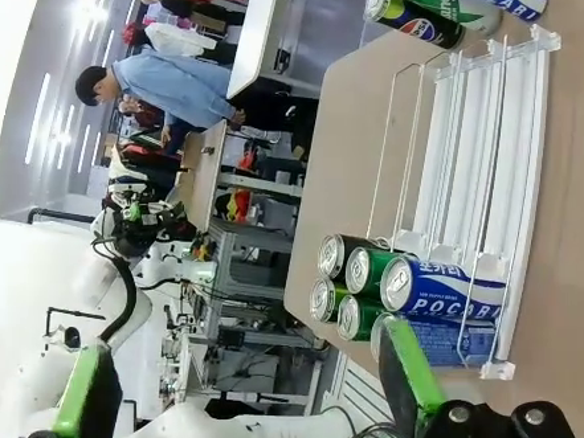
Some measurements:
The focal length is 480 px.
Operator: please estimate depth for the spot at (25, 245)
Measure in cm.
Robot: Approx. 338.5 centimetres
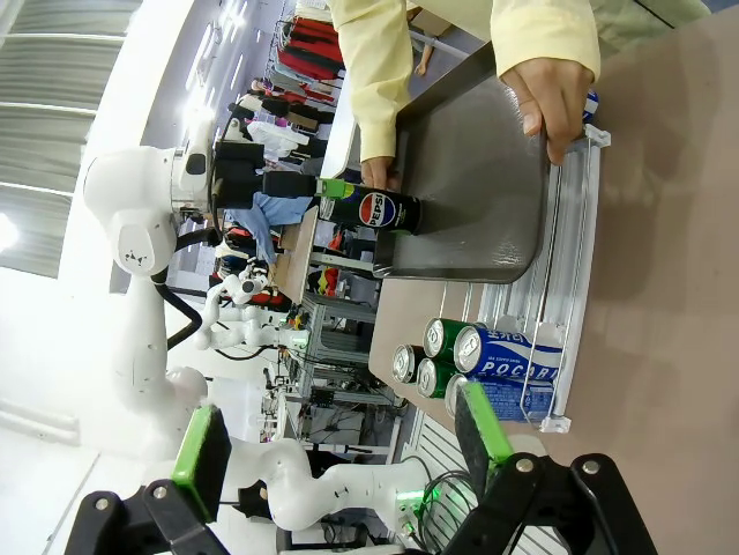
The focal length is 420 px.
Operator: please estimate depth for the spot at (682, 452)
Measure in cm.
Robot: Approx. 30.2 centimetres
